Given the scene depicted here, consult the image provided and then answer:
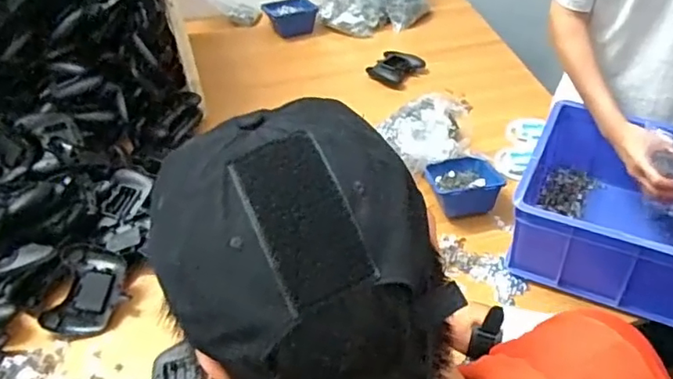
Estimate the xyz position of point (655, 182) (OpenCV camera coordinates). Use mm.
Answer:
(469, -10, 769)

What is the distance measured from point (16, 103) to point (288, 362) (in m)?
0.948

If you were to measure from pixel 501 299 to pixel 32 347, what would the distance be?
2.085 ft

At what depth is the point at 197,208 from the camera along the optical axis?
31.7 centimetres

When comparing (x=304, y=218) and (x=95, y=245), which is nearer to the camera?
(x=304, y=218)

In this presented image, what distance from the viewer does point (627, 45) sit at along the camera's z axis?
867 millimetres

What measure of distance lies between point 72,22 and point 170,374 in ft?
2.173

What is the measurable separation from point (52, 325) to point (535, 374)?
68.6 centimetres

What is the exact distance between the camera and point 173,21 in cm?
108.2

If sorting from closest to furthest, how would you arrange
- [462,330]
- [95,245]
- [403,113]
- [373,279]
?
1. [373,279]
2. [462,330]
3. [95,245]
4. [403,113]

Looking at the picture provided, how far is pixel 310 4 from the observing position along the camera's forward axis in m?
1.437

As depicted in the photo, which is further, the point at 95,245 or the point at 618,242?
the point at 95,245

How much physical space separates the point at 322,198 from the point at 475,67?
3.573 ft

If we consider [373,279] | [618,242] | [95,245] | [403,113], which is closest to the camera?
[373,279]

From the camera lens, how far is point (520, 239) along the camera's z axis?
792 mm

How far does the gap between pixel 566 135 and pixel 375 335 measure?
29.77 inches

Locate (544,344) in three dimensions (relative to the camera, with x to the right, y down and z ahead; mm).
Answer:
(160, 119, 418)

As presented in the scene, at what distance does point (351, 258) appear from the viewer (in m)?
0.301

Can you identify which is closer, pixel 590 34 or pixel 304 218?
pixel 304 218

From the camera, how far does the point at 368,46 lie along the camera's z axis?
1353mm

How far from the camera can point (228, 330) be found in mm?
308

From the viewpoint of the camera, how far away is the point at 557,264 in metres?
0.778

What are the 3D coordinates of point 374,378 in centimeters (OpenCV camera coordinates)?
(2.3, 10.3, 31.3)
